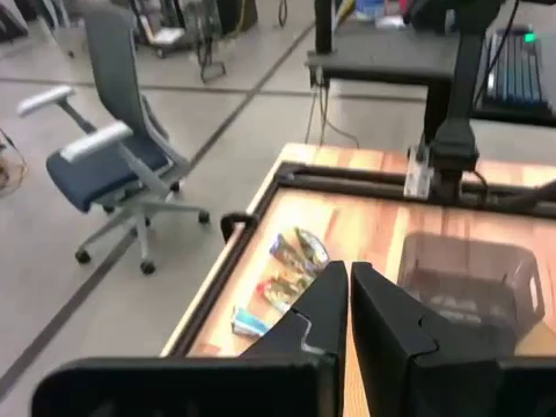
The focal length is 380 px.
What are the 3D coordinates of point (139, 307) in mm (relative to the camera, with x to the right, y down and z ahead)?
(-613, 443, 1731)

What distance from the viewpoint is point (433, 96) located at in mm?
942

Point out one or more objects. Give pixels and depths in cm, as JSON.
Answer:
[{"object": "bars", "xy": [291, 256], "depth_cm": 68.6}]

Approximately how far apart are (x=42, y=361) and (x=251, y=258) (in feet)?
4.520

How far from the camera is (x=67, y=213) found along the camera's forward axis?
92.00 inches

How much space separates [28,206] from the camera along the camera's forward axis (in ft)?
8.028

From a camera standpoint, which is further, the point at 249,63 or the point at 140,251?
the point at 249,63

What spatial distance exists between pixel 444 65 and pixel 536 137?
1755 mm

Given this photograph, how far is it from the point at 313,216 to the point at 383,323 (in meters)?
0.718

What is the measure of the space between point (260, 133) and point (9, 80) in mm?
3072

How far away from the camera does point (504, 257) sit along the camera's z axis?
57.9 cm

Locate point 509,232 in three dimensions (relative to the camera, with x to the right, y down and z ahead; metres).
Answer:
(0.438, 0.045, 0.669)

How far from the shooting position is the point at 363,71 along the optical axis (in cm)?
98.5

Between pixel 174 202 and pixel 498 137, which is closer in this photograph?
pixel 174 202

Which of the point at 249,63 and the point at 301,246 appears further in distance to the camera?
the point at 249,63

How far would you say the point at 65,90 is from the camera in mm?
1810

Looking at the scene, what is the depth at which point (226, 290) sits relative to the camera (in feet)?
2.210

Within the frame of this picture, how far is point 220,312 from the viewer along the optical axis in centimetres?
64.2
